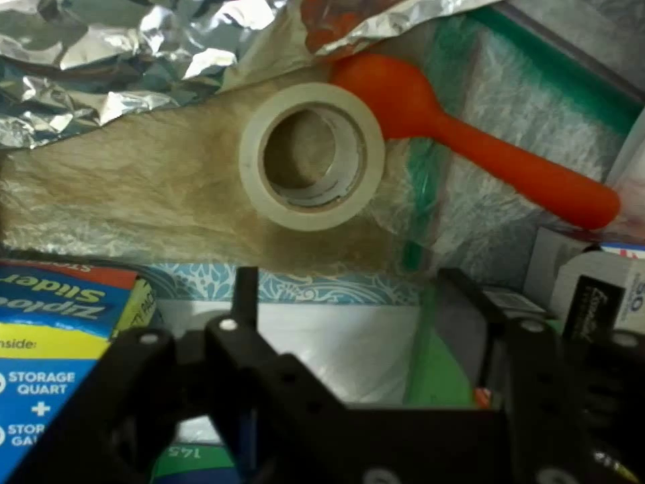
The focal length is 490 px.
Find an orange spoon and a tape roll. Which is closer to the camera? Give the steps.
Orange spoon: at (388, 83), depth ≈ 22.8 cm
Tape roll: at (316, 207), depth ≈ 20.6 cm
Compare the depths: 20.6 < 22.8
Answer: tape roll
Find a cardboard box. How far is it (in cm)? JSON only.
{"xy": [603, 277], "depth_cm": 20.6}
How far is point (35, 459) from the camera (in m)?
0.081
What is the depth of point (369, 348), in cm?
26.6
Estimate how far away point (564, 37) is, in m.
0.232
